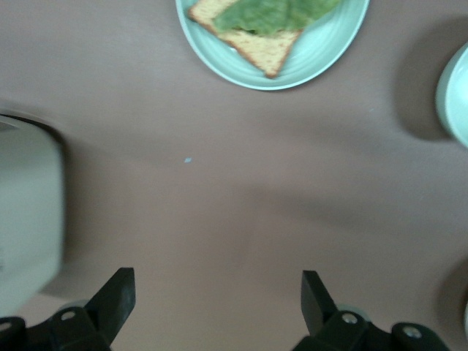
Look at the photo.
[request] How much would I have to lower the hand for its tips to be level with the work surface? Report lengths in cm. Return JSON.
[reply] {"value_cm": 22.2}
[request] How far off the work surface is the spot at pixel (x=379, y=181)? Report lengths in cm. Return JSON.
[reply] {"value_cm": 0.0}
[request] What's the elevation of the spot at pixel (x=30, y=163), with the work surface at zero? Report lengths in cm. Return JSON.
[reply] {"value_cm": 6.4}
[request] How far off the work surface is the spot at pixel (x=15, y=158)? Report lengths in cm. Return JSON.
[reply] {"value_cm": 8.0}
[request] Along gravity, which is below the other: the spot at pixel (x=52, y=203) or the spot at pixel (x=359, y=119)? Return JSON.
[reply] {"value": "spot at pixel (x=359, y=119)"}
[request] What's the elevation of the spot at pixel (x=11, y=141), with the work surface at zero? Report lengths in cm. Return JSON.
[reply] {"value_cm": 7.1}
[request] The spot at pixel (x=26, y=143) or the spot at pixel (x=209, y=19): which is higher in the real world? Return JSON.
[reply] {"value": "spot at pixel (x=26, y=143)"}
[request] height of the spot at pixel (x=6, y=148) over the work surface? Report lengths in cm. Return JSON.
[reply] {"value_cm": 8.2}
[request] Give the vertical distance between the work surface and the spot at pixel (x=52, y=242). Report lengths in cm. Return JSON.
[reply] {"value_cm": 3.6}
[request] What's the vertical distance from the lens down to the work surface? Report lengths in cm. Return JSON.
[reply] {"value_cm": 35.8}
